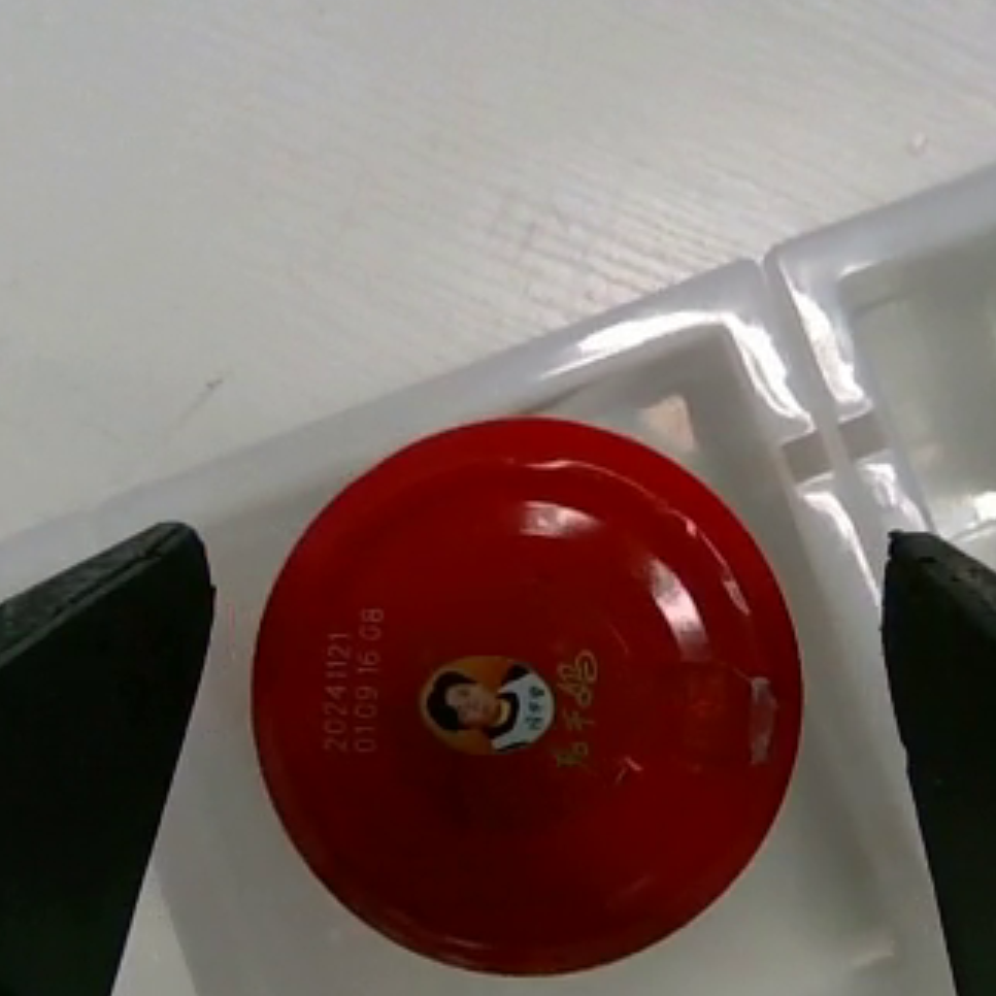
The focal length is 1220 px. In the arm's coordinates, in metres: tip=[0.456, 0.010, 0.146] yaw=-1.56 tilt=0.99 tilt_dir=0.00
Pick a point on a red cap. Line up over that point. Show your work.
Red cap: pixel (530, 688)
Going straight down, the gripper lands at: (539, 556)
Gap right in the image ~ 0.000 m
Gap up in the image ~ -0.015 m
Image right, in the arm's axes = (cos(yaw), sin(yaw)) = (cos(-1.56), sin(-1.56)) = (0.011, -1.000)
Image up, in the arm's axes = (-sin(yaw), cos(yaw)) = (1.000, 0.011)
Move = gap right * image right + gap up * image up = 0.000 * (0.011, -1.000) + (-0.015) * (1.000, 0.011) = (-0.015, 0.000) m
Target = tip + move = (0.456, 0.010) + (-0.015, 0.000) = (0.441, 0.010) m
Length of the move = sqrt((-0.015)**2 + 0.000**2) = 0.015 m
Lined up before the move (within 0.02 m)? 0.015 < 0.02, so yes
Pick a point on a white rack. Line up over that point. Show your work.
White rack: pixel (839, 363)
Going straight down, the gripper lands at: (539, 556)
Gap right in the image ~ 0.048 m
Gap up in the image ~ 0.031 m
Image right, in the arm's axes = (cos(yaw), sin(yaw)) = (cos(-1.56), sin(-1.56)) = (0.011, -1.000)
Image up, in the arm's axes = (-sin(yaw), cos(yaw)) = (1.000, 0.011)
Move = gap right * image right + gap up * image up = 0.048 * (0.011, -1.000) + 0.031 * (1.000, 0.011) = (0.032, -0.048) m
Target = tip + move = (0.456, 0.010) + (0.032, -0.048) = (0.488, -0.038) m
Length of the move = sqrt(0.032**2 + (-0.048)**2) = 0.058 m
Lined up before the move (within 0.02 m)? 0.058 >= 0.02, so no
